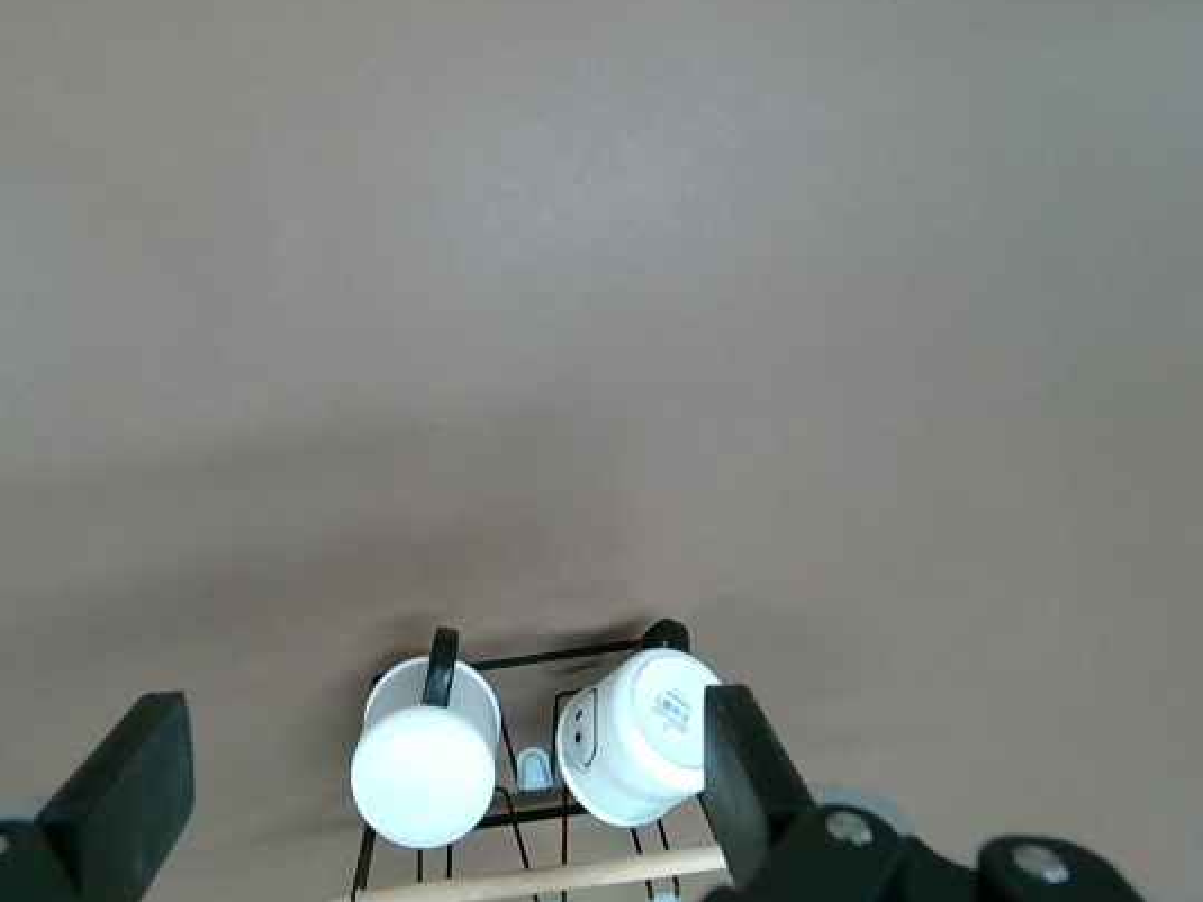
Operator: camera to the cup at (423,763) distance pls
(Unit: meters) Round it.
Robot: Approximately 0.52 meters.
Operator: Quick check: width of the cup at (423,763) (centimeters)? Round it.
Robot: My estimate is 8 centimeters.
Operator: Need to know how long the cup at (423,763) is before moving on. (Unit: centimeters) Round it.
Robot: Approximately 13 centimeters.
